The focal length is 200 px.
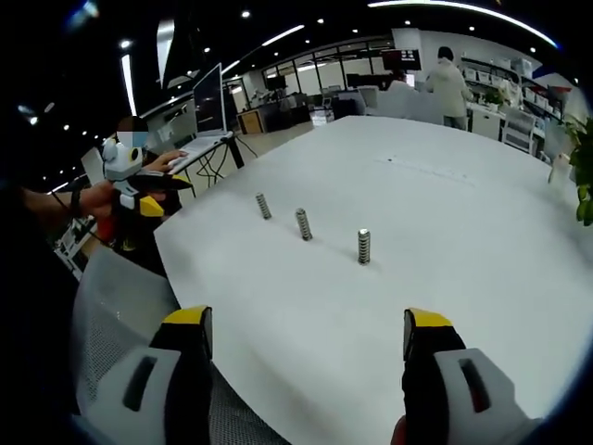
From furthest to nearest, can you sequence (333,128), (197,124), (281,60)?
1. (281,60)
2. (333,128)
3. (197,124)

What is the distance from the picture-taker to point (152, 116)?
3713 mm

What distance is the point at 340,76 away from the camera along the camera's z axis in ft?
14.938

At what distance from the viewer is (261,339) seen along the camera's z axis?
211mm

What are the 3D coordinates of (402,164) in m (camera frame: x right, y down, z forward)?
(0.265, -0.168, 0.464)

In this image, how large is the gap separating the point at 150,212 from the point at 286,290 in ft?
0.732

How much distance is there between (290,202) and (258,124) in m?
5.043

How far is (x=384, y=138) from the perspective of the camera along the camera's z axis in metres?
0.650

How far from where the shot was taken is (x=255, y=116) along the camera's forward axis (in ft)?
14.561

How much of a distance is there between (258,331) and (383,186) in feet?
1.211

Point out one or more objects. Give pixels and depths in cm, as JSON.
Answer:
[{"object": "pins", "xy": [303, 223], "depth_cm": 30.5}]

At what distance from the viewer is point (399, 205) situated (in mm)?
344

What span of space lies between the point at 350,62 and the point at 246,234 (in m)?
6.393

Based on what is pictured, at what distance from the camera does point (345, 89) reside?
15.150 feet

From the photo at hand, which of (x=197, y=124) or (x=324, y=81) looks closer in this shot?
(x=197, y=124)

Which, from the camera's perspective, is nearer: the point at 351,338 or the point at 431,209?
the point at 351,338

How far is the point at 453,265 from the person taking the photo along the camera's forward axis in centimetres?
22.0

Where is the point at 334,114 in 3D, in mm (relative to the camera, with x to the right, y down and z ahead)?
(725, -2748, 4214)
